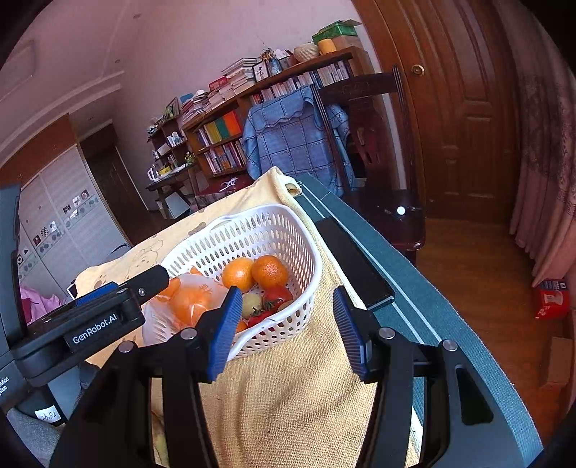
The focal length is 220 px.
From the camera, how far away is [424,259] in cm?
101.7

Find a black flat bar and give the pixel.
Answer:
[353, 263]

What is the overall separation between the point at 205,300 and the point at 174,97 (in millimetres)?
2592

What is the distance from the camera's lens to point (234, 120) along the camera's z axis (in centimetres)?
148.7

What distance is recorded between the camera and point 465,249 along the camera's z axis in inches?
36.37

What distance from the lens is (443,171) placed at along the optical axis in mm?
1014

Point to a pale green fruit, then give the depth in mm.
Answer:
(252, 304), 206 mm

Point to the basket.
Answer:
(302, 248)

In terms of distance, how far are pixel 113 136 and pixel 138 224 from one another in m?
2.202

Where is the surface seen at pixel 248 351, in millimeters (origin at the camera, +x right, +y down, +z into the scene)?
(-30, 93, 159)

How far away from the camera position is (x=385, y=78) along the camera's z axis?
64.1cm

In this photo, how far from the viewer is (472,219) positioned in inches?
40.36

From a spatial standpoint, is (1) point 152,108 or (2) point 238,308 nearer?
(2) point 238,308

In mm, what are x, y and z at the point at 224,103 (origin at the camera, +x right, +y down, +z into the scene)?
(-427, -919, 1303)

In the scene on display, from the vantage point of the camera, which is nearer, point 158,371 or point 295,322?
point 158,371

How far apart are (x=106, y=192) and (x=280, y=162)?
4.625 m

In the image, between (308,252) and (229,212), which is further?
(229,212)

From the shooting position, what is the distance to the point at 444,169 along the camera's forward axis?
1.007 metres

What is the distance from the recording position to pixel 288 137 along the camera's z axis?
1.065 m

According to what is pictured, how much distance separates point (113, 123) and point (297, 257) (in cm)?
559.3
